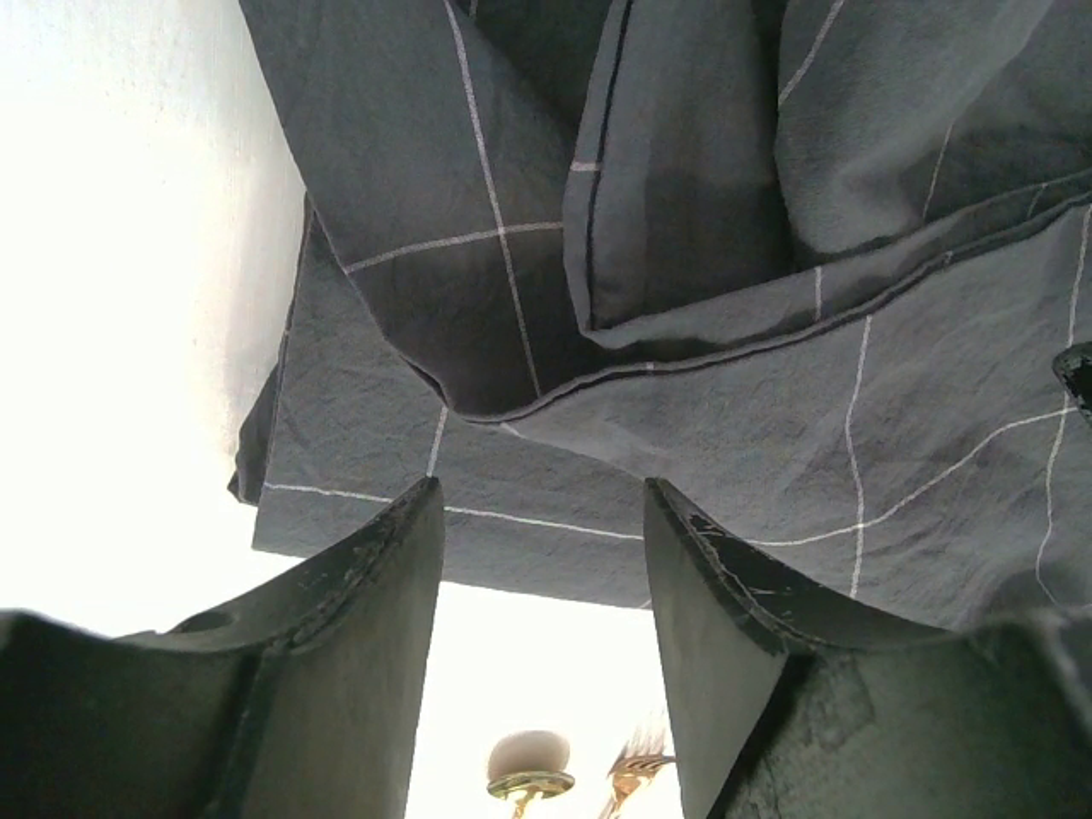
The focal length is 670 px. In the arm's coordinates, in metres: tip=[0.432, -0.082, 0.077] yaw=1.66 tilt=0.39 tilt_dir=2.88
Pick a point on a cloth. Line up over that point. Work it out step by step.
Cloth: pixel (763, 186)
Where the gripper would land: (514, 376)
Error right in the image ≈ 0.057 m
Error up in the image ≈ 0.059 m
Image right, in the arm's axes = (cos(yaw), sin(yaw)) = (cos(1.66), sin(1.66)) = (-0.089, 0.996)
Image up, in the arm's axes = (-sin(yaw), cos(yaw)) = (-0.996, -0.089)
Move = error right × image right + error up × image up = 0.057 × (-0.089, 0.996) + 0.059 × (-0.996, -0.089) = (-0.064, 0.052) m
Target = tip + move = (0.432, -0.082) + (-0.064, 0.052) = (0.368, -0.030) m
Distance to move = √((-0.064)² + 0.052²) = 0.082 m
Lined up to begin with (within 0.02 m)? 0.082 ≥ 0.02, so no
